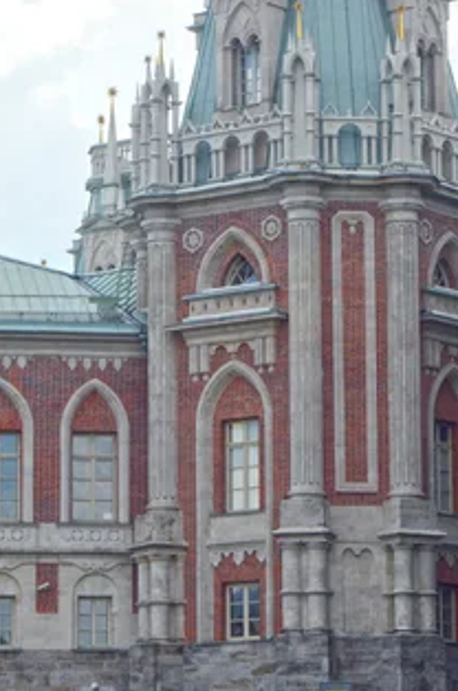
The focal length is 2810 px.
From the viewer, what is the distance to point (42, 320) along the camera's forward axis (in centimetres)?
7874

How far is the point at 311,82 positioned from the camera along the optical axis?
245 ft

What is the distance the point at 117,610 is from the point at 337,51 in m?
16.4

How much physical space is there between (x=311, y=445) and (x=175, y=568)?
558cm

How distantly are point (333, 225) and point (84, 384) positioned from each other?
880 cm

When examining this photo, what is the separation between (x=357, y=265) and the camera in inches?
2908

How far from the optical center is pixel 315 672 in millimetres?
71484

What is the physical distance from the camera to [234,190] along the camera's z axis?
75348 mm

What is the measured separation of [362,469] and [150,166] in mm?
10741

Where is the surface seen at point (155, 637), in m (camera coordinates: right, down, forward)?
(-1.96, 7.75, 74.71)

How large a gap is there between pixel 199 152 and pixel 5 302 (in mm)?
7222

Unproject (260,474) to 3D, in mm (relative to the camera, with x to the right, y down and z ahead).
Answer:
(843, 3399, 74221)

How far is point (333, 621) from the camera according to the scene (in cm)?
7237

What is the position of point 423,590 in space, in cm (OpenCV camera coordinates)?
(504, 635, 7267)

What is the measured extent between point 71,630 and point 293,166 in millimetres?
14112

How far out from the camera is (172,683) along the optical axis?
74.5 m

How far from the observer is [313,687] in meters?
71.2

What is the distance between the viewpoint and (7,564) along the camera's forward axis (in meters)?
76.6
